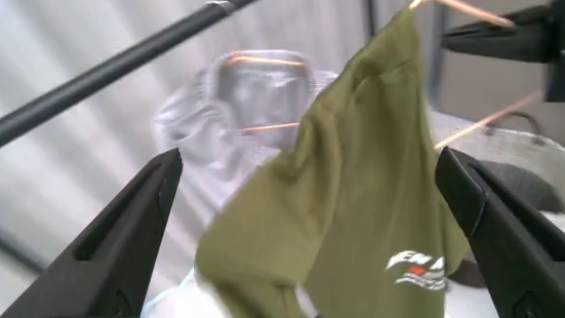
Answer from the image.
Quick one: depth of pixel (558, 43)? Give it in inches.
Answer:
10.1in
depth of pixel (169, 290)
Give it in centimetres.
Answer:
146.0cm
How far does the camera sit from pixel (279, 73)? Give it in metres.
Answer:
0.523m
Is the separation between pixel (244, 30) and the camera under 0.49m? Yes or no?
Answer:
No
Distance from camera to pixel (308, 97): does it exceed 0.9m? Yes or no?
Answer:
No
